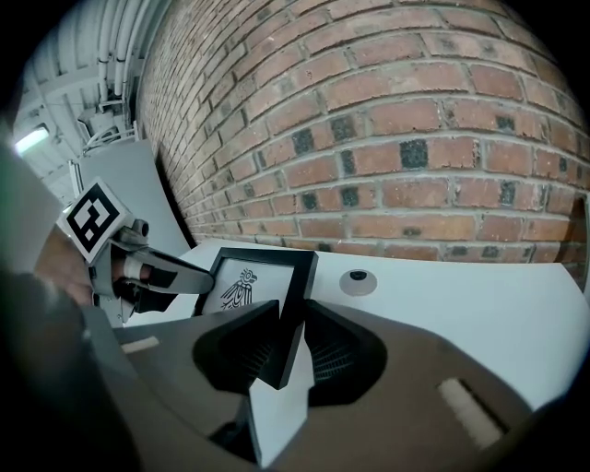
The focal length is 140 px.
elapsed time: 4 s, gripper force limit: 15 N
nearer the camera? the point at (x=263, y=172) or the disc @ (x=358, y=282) The disc @ (x=358, y=282)
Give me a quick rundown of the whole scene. A gripper with black fingertips is at a black-framed line drawing on a white surface, with a brick wall behind. Another gripper carrying a black and white square marker reaches in from the left. Pipes and a lit lamp show up near the ceiling at upper left.
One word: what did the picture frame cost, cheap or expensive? Unknown
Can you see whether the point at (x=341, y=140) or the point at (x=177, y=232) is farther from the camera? The point at (x=177, y=232)
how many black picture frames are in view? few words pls Just one
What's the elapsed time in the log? The elapsed time is 4 s.
